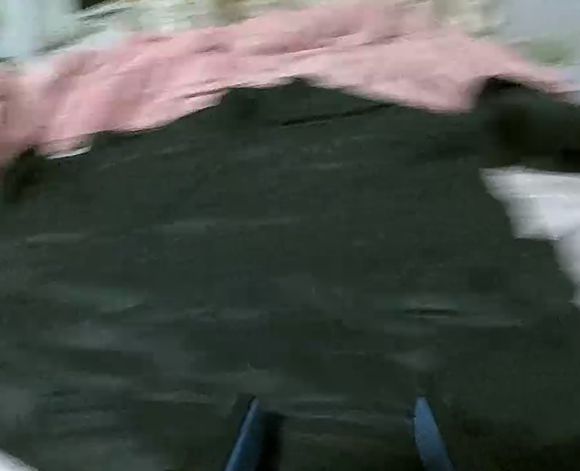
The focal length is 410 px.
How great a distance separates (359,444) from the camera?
126mm

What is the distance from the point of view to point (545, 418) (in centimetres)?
12.1

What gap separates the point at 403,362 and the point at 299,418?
0.168 ft

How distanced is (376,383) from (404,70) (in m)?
0.575

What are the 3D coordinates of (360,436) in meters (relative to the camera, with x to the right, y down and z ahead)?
(0.024, 0.071, 0.129)

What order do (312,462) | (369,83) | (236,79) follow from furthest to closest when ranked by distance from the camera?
(236,79)
(369,83)
(312,462)

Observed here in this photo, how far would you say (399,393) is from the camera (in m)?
0.144

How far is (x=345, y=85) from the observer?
58.1 centimetres

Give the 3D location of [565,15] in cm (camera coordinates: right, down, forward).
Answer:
(91.3, -83.4, 102.3)

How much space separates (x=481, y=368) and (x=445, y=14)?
1.283 metres

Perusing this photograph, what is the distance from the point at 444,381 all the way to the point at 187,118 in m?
0.532

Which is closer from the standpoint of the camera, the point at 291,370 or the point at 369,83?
the point at 291,370

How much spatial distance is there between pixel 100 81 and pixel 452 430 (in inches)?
33.32

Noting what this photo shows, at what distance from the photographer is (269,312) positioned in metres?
0.196

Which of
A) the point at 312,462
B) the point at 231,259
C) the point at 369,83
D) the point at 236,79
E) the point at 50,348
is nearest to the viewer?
the point at 312,462

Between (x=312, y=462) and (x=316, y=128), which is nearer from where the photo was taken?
(x=312, y=462)

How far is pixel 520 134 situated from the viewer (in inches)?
13.85

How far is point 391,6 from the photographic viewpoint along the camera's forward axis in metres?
0.784

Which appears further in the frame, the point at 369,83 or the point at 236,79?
the point at 236,79

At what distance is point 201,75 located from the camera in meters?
0.705

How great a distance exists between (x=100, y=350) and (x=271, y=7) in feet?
4.195

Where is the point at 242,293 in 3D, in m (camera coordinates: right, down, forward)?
(-0.025, 0.030, 0.211)

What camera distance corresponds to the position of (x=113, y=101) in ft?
2.369
